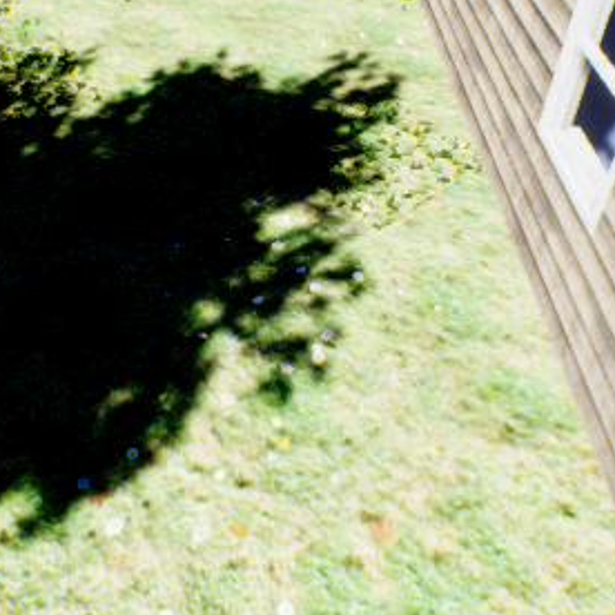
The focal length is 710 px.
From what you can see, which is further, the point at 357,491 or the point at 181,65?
the point at 181,65

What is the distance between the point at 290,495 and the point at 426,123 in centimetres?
383

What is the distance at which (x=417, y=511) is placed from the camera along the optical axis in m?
4.32

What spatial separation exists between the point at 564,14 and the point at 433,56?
10.3 ft

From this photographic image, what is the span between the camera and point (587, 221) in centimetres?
440

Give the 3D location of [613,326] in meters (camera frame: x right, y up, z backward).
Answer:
(1.70, -0.06, -4.23)

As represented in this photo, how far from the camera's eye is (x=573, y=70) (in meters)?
4.55

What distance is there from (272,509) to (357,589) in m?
0.58

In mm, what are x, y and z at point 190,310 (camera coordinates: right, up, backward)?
(-830, 13, -5081)

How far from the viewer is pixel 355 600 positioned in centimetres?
401

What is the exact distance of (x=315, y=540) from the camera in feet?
13.7

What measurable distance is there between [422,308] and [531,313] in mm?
765

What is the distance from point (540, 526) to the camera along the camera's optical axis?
4.32m

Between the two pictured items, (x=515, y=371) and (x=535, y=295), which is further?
(x=535, y=295)

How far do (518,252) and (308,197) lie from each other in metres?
1.69

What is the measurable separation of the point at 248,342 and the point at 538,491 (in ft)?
6.32

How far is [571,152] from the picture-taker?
15.6 ft

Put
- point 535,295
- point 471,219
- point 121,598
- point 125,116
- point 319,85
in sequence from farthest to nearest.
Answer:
1. point 319,85
2. point 125,116
3. point 471,219
4. point 535,295
5. point 121,598

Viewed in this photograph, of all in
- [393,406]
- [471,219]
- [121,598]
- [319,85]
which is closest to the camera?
[121,598]

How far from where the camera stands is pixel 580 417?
475 centimetres

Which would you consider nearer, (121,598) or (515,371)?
(121,598)

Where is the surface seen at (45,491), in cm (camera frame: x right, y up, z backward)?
(-148, -98, -421)

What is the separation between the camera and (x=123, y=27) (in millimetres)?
7600
